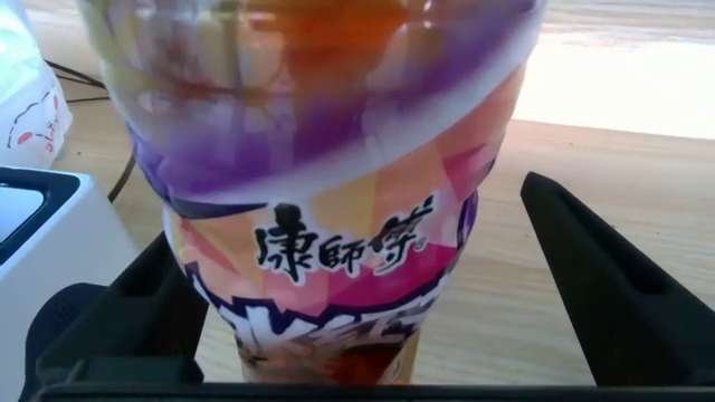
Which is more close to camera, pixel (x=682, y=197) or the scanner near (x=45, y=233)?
The scanner near (x=45, y=233)
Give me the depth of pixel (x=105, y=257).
19.0 cm
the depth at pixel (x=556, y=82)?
37.3 cm
